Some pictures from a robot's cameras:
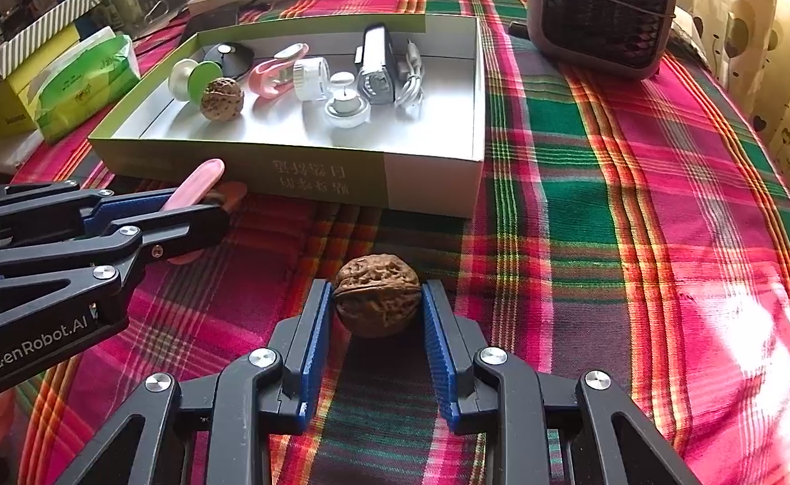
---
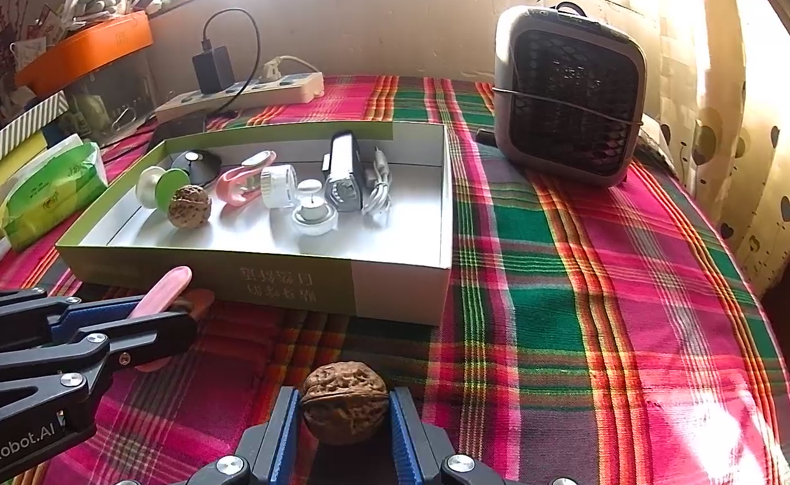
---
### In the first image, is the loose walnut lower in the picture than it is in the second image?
No.

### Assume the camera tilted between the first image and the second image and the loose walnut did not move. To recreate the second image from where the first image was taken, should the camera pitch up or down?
Up.

